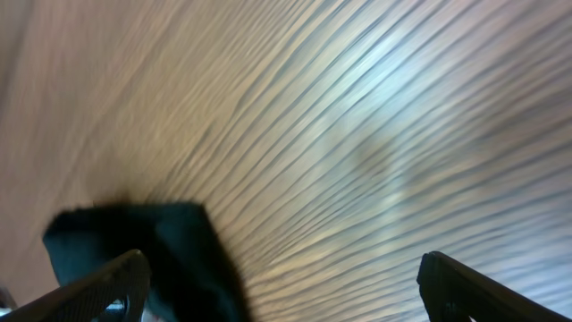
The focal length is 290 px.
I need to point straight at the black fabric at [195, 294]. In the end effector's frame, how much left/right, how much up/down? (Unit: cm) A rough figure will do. Left: 8 centimeters, then down: 15 centimeters
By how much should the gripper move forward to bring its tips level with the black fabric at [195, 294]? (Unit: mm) ~116 millimeters
